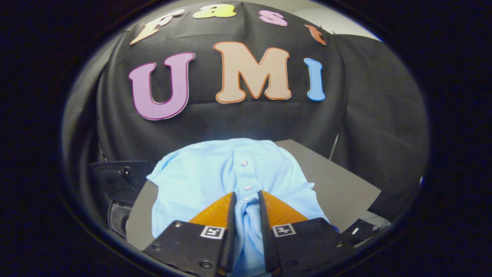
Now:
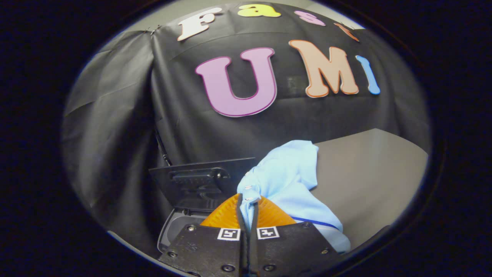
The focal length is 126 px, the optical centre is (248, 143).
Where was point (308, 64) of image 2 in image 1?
[226, 68]
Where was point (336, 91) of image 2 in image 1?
[256, 96]
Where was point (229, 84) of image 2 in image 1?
[150, 89]
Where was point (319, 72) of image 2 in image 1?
[238, 76]
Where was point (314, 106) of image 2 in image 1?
[228, 112]
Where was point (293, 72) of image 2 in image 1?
[209, 77]
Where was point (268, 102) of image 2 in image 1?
[180, 107]
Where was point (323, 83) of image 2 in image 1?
[240, 88]
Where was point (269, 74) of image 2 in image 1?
[184, 80]
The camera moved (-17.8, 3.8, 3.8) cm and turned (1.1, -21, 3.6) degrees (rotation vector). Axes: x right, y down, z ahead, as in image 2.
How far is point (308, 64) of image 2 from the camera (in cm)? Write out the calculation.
In image 1: (226, 68)
Lens distortion: too large to triangulate
Depth by eye ≈ 34.4 cm
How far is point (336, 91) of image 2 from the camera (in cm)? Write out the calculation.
In image 1: (256, 96)
Lens distortion: too large to triangulate
Depth by eye ≈ 38.3 cm
